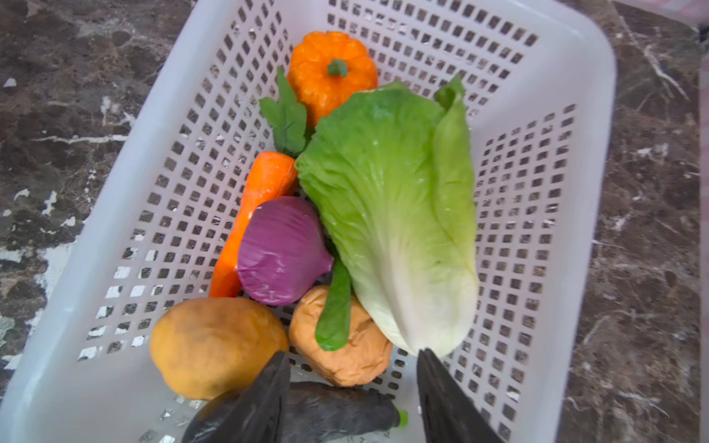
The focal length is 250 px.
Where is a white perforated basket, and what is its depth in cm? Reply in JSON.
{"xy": [530, 56], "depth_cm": 19.2}
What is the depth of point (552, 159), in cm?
18.0
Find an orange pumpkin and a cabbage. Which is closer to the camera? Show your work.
Orange pumpkin: at (333, 69), depth ≈ 19.8 cm
Cabbage: at (385, 165), depth ≈ 14.7 cm
Compare the depths: 14.7 < 19.8
Closer: cabbage
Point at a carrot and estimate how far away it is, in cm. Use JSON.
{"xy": [271, 179], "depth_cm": 20.1}
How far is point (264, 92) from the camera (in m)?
0.211
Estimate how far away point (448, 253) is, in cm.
15.1
